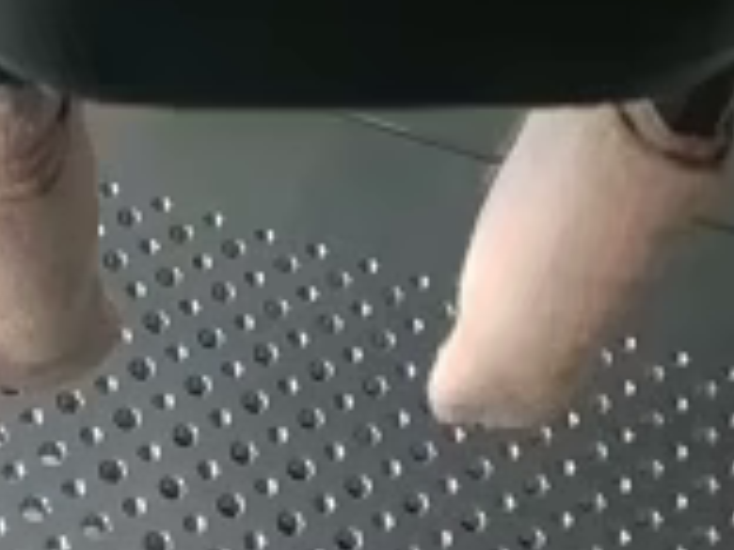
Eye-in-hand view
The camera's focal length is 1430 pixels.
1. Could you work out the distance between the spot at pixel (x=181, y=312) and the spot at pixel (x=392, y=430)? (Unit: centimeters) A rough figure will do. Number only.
8
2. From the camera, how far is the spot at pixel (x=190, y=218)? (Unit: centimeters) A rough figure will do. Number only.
52
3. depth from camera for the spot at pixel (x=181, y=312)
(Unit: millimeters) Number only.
497
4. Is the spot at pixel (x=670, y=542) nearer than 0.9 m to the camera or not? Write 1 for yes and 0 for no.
1
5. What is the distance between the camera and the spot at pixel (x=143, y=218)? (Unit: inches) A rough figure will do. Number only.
20
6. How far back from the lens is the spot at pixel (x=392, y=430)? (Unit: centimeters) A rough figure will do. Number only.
49
